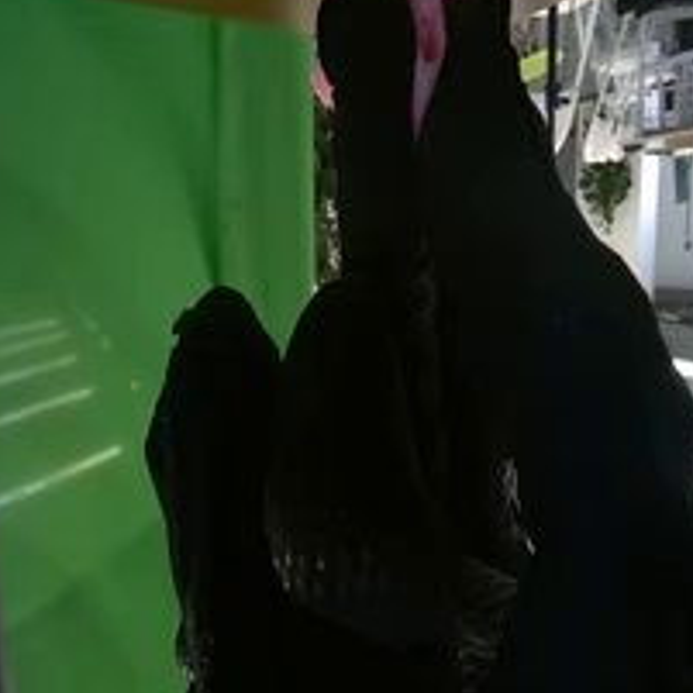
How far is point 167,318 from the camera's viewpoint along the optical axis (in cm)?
113.6

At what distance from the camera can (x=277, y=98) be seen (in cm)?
130.0

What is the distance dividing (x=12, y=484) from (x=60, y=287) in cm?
27.2

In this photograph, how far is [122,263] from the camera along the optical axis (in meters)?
1.044

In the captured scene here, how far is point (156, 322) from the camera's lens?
1.119 m

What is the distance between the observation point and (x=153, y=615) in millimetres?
1158

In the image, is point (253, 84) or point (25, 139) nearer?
point (25, 139)

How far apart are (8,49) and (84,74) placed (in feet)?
0.459

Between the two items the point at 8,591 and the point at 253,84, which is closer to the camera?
the point at 8,591

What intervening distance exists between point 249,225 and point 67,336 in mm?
529

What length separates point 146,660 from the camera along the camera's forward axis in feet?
3.756

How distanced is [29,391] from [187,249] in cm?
42.5

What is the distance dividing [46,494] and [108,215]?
1.356 feet

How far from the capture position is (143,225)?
1.076 meters

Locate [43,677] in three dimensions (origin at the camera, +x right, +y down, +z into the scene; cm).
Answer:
(-74.0, 45.4, 97.0)

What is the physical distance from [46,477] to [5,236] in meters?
0.329

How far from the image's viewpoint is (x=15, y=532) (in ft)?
3.016

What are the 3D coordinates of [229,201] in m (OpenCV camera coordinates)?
(-0.369, -0.258, 1.230)

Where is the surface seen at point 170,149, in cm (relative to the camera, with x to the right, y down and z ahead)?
(-50.3, -31.7, 111.5)

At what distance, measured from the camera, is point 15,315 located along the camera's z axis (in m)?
0.896
